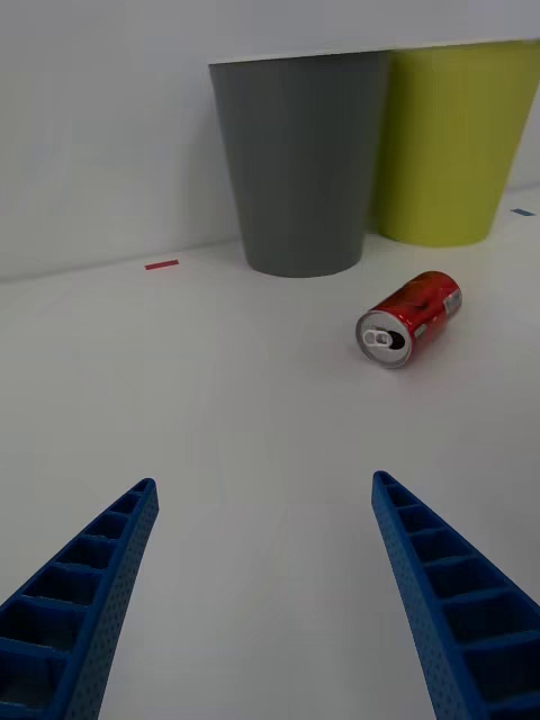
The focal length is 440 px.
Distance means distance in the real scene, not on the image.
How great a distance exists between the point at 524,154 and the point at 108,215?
27.58 inches

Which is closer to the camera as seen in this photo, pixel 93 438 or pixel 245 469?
pixel 245 469

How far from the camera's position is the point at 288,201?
0.488 meters

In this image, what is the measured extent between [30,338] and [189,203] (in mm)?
292

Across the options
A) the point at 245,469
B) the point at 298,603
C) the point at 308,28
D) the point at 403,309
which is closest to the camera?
the point at 298,603

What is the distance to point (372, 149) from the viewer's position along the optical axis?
1.606ft

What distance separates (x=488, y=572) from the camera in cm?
9.9

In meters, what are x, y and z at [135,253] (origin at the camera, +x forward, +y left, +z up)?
(0.632, 0.190, 0.156)

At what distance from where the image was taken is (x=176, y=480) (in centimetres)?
28.8

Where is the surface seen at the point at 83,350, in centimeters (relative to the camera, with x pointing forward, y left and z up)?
(43.4, 18.2, 1.2)

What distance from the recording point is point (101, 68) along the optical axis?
51.2 cm

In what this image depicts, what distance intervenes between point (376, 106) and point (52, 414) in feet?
1.426

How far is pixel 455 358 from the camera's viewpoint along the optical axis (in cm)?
38.5

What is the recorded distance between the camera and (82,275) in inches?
23.55

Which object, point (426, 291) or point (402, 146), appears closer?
point (426, 291)

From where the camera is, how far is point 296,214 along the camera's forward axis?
1.626 feet

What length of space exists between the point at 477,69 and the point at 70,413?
52.7 cm

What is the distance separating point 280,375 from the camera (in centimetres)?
38.0

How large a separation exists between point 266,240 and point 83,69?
28.7cm

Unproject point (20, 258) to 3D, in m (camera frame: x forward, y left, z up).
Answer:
(0.584, 0.329, 0.139)

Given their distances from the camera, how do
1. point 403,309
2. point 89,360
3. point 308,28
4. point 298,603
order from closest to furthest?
point 298,603 → point 403,309 → point 89,360 → point 308,28

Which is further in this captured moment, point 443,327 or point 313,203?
point 313,203

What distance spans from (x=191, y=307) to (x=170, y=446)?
217 mm
